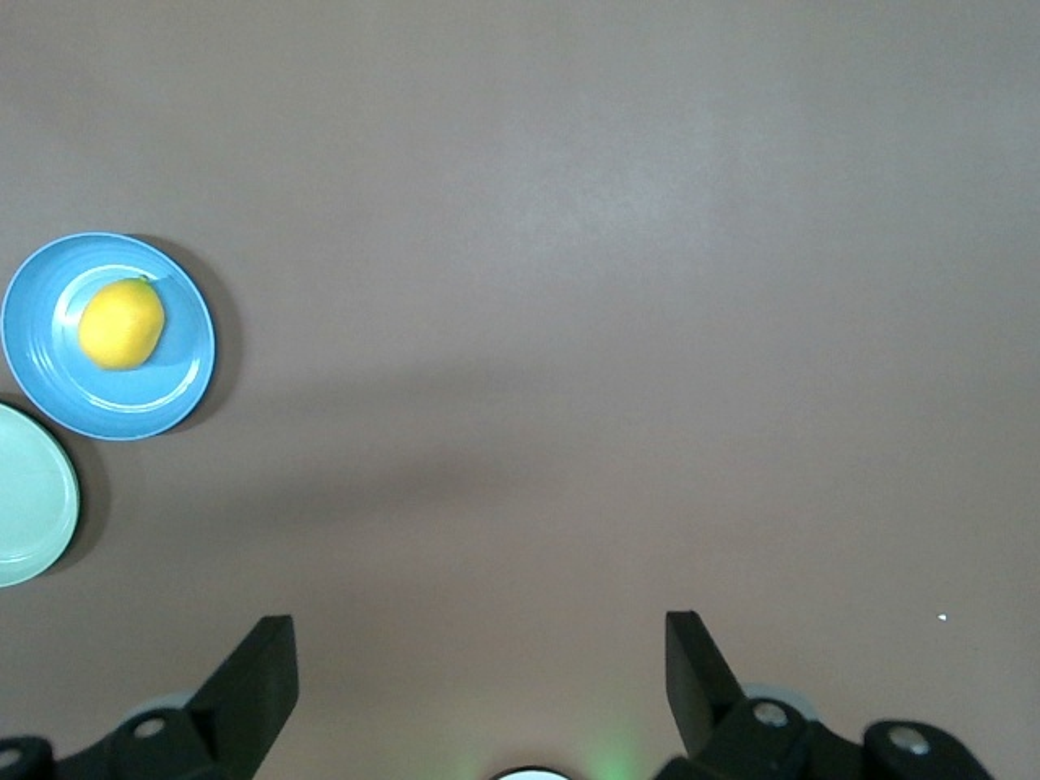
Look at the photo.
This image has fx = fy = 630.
[INFO] width of the lemon in scene (inches): 3.2
[INFO] the blue plate near <138, 402> range from camera (inches): 24.3
